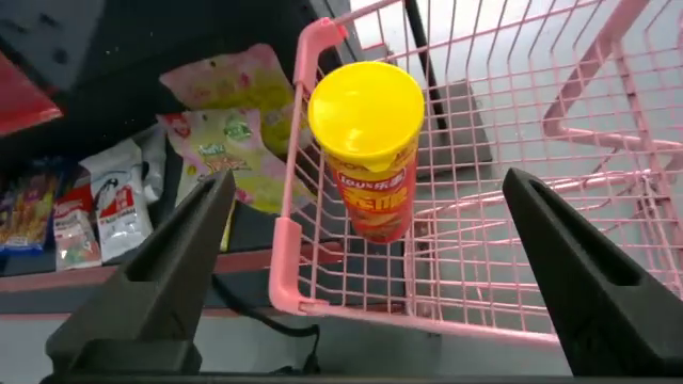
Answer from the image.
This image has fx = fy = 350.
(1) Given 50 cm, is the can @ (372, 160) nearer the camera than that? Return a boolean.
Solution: true
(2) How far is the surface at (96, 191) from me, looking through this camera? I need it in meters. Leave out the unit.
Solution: 0.705
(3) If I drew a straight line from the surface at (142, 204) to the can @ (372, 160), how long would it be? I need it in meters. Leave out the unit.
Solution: 0.615
